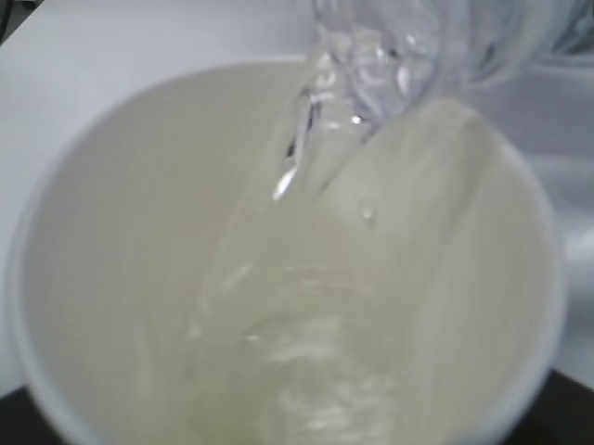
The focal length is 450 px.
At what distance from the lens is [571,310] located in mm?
161

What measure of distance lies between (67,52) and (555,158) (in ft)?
0.941

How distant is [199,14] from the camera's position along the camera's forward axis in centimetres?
32.2

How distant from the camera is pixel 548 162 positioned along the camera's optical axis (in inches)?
8.35

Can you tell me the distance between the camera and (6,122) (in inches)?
9.57

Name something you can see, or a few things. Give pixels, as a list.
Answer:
- stream (306, 140)

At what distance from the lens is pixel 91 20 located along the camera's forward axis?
12.48 inches

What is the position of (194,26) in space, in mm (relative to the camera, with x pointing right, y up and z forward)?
(-71, 122, 310)

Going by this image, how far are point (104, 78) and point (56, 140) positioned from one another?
5.7 cm

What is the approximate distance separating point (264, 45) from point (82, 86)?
112 millimetres

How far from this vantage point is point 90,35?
30.3 centimetres

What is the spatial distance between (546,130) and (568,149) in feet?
0.052

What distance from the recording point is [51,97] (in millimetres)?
258

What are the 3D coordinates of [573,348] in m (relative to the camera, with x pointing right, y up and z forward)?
(0.090, -0.047, 0.152)

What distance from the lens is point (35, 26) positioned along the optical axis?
12.35 inches
